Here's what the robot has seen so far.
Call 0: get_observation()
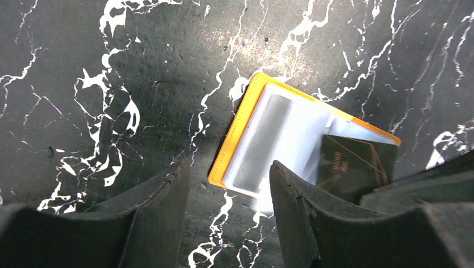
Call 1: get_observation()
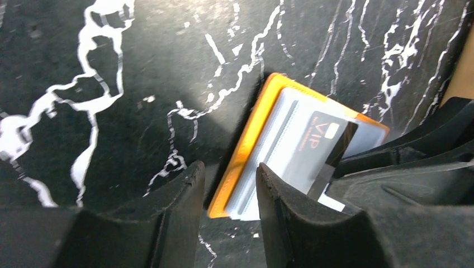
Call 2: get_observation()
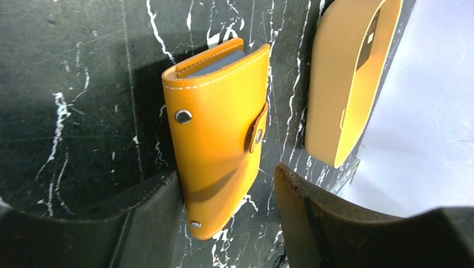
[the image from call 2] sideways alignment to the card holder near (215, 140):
left: 0.2 in
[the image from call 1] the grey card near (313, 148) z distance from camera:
6.9 in
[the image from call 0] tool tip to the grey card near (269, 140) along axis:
2.1 in
